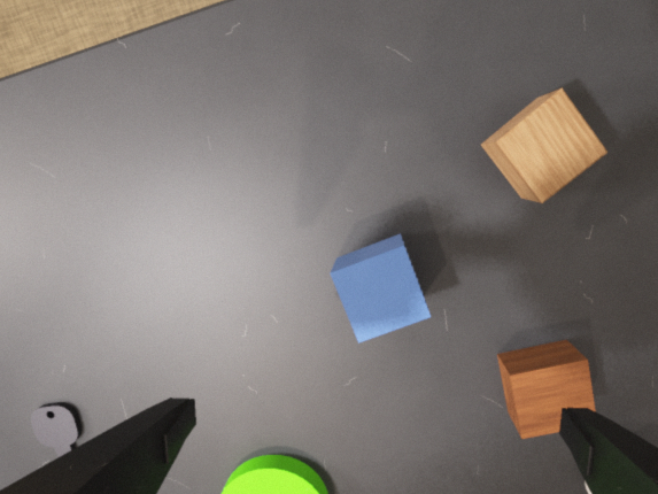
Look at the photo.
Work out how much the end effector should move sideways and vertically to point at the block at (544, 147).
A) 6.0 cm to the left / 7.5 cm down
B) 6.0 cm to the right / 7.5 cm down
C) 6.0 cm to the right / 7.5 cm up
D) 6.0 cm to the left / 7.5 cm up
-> C)
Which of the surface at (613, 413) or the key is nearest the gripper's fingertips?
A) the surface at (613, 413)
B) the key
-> A)
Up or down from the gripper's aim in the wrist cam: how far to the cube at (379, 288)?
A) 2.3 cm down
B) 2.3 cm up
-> B)
